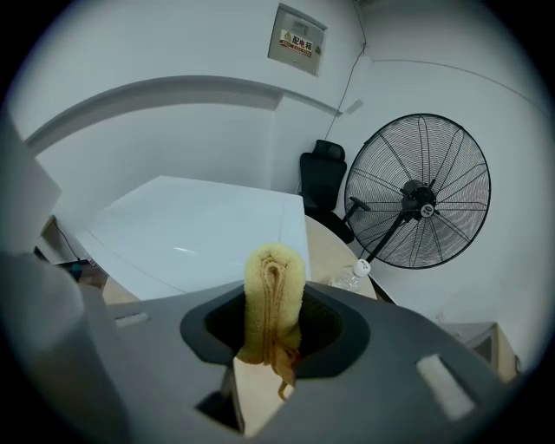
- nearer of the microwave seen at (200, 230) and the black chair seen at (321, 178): the microwave
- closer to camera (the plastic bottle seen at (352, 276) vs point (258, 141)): the plastic bottle seen at (352, 276)
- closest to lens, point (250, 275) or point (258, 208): point (250, 275)
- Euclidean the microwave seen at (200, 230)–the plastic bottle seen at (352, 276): 11 inches
